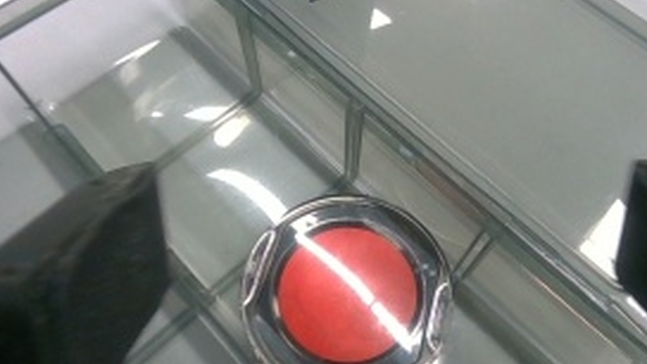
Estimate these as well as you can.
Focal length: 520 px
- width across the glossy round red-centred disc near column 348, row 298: 4.1 centimetres.
